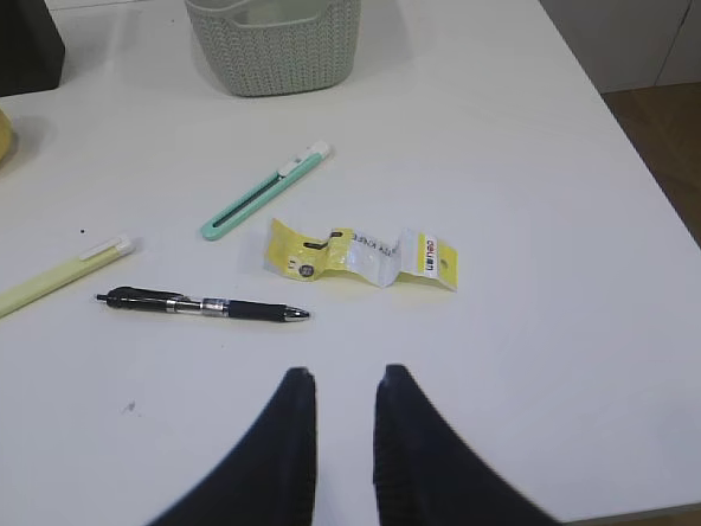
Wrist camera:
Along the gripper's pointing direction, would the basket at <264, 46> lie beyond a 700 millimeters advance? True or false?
False.

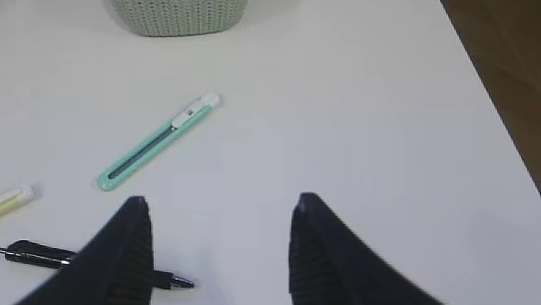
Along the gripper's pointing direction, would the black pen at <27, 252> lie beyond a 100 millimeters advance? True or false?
True.

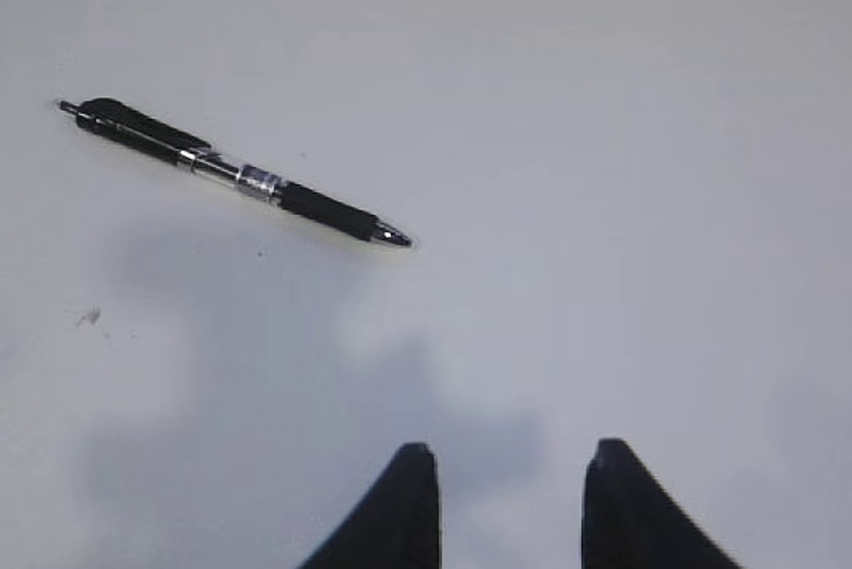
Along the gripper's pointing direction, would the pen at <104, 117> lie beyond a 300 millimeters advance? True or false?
False.

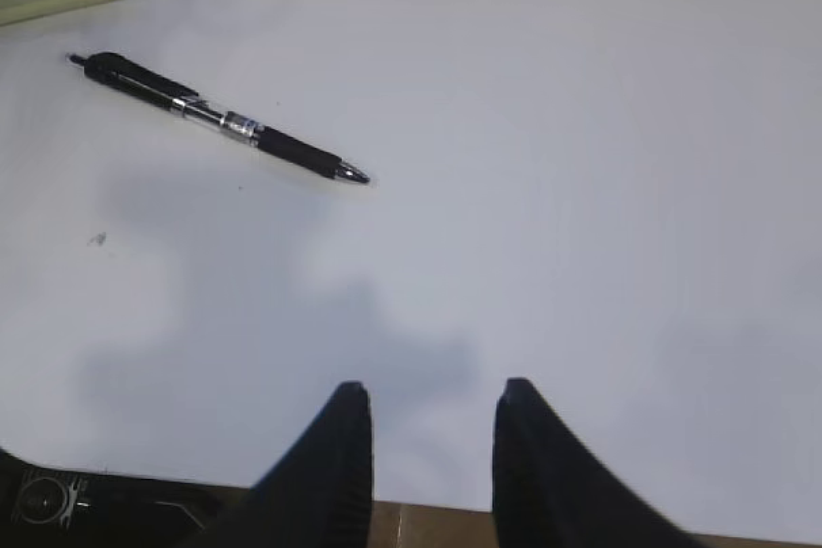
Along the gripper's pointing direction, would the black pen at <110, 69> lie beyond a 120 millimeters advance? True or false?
True.

